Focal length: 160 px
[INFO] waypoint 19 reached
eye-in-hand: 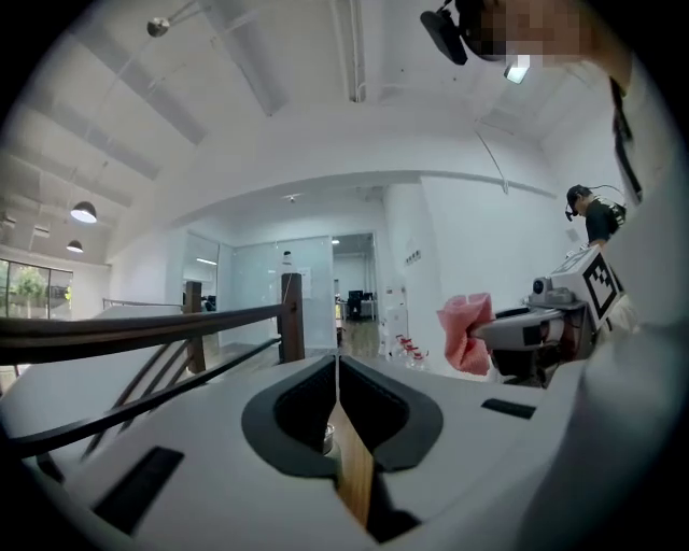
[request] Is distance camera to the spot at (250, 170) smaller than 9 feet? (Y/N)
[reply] Y
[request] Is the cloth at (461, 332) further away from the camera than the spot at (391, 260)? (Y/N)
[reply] N
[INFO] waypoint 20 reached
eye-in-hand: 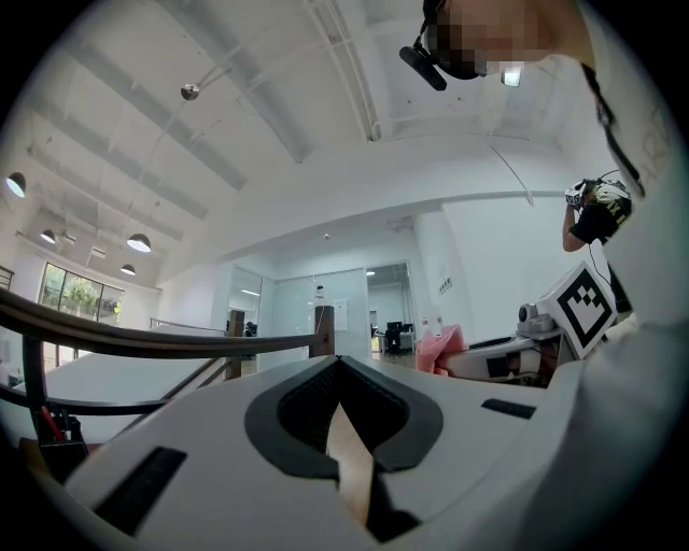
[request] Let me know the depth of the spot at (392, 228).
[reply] 13 feet
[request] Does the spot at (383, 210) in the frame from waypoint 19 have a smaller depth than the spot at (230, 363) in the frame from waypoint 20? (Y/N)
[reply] N
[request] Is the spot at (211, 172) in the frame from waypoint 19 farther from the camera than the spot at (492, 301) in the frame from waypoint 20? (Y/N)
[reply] Y
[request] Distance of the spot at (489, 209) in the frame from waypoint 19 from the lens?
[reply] 4 feet
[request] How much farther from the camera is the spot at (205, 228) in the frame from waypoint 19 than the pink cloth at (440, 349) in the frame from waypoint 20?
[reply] 9 feet
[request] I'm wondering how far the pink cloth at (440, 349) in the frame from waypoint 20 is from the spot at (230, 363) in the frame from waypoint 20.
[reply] 9 feet
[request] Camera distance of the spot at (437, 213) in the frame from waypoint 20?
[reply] 5 feet
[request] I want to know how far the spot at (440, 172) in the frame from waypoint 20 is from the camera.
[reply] 5 feet
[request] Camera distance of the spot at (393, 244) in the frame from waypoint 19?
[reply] 10 feet
